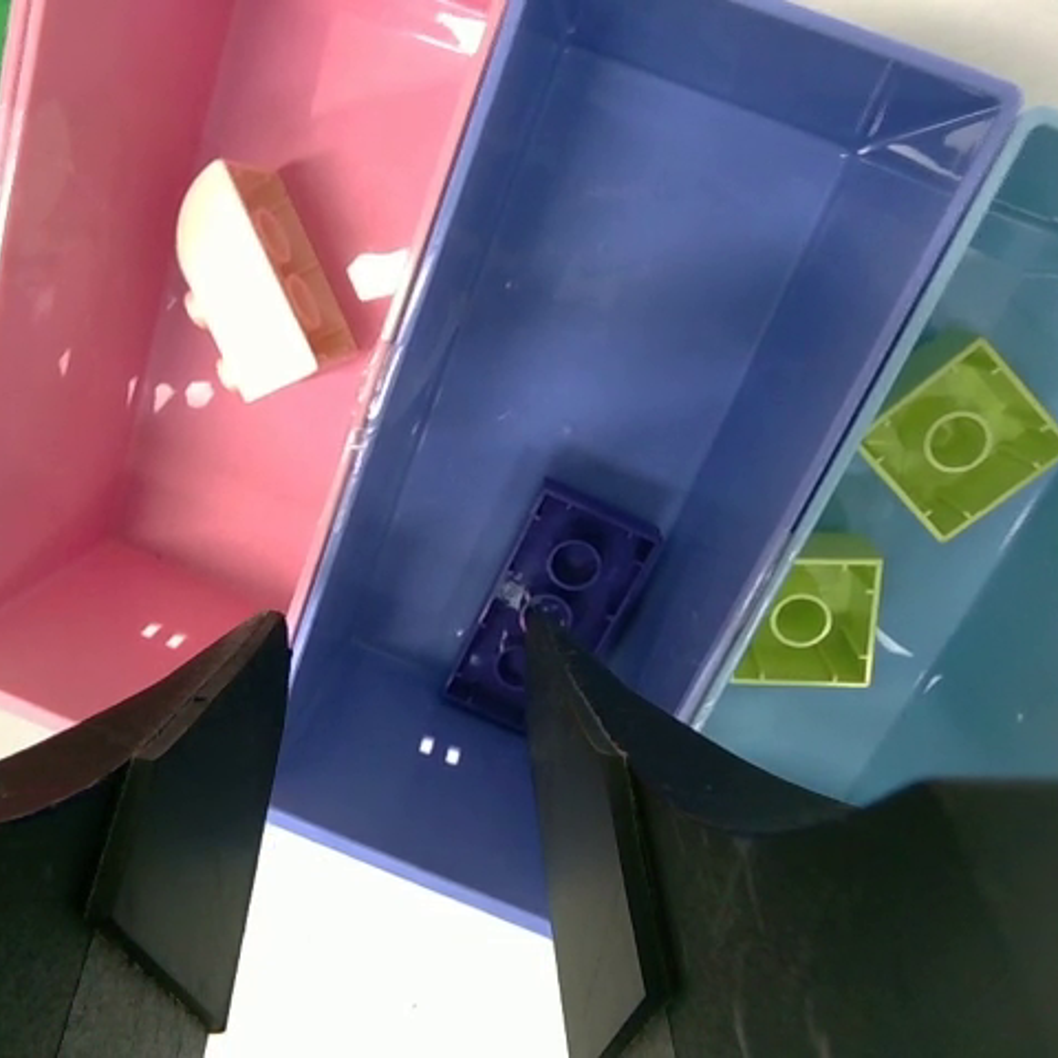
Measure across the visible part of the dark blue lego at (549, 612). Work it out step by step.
True size ≈ 3.1 cm
Opposite edges: (497, 586), (609, 642)
Size in the image = √((609 − 497)² + (642 − 586)²) = 125 px
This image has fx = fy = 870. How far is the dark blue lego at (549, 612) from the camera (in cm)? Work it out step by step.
Depth = focal length × true size / size in the image = 870 × 3.1 / 125 = 21.6 cm
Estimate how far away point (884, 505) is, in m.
0.207
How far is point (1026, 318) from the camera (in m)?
0.189
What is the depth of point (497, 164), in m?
0.164
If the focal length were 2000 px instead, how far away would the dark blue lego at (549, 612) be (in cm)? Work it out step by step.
Depth = focal length × true size / size in the image = 2000 × 3.1 / 125 = 49.6 cm
